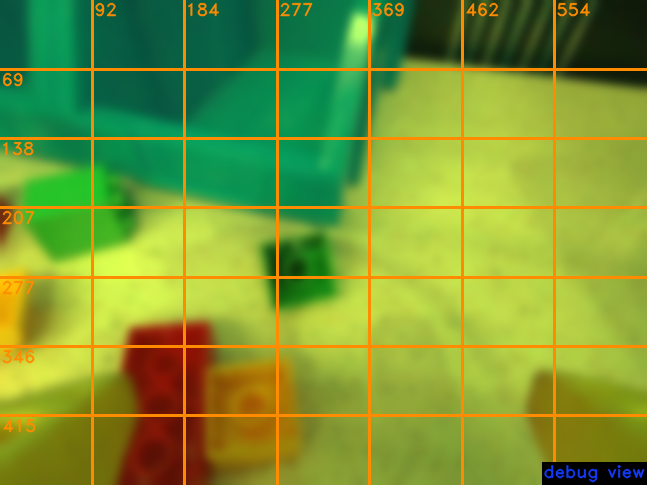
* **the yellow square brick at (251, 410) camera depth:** 15 centimetres
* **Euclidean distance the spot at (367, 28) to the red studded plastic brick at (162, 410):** 17 centimetres
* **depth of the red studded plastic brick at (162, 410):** 14 centimetres
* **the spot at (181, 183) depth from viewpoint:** 21 centimetres
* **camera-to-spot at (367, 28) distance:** 16 centimetres
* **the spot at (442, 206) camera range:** 25 centimetres
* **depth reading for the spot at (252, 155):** 18 centimetres
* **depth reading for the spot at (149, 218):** 23 centimetres
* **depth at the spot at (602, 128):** 32 centimetres
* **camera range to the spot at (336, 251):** 22 centimetres
